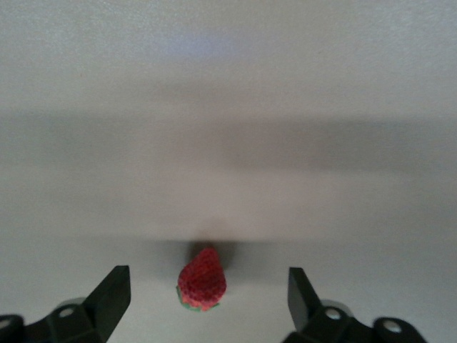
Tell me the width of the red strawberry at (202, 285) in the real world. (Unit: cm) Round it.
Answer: I'd put it at 3 centimeters.
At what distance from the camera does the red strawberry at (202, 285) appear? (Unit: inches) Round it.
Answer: Estimated at 7 inches.
